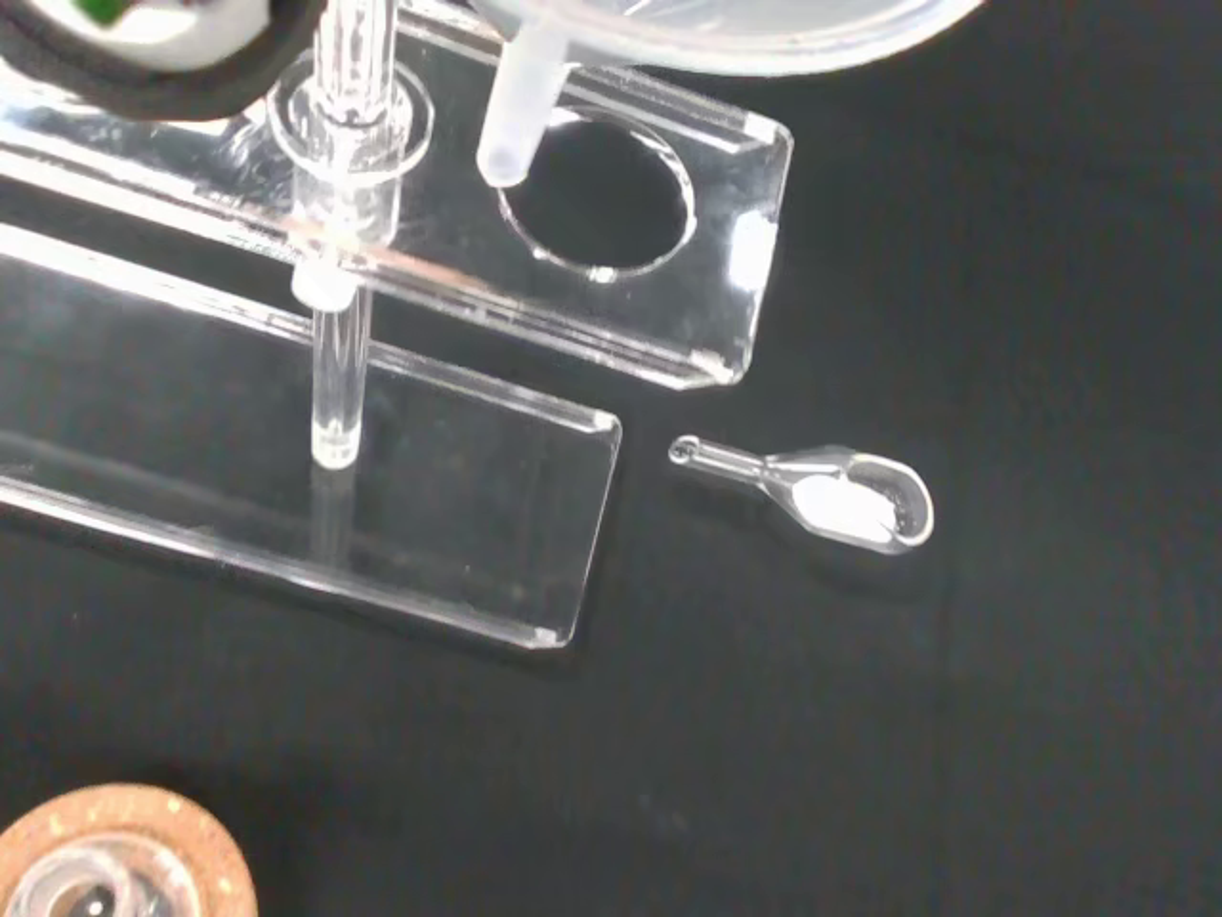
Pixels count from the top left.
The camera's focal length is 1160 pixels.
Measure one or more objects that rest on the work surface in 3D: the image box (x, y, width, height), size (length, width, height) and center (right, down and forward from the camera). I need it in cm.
clear glass scoop: [668, 436, 266, 118], [10.4, 3.1, 1.7], [7.5, 1.1, 45.4] cm

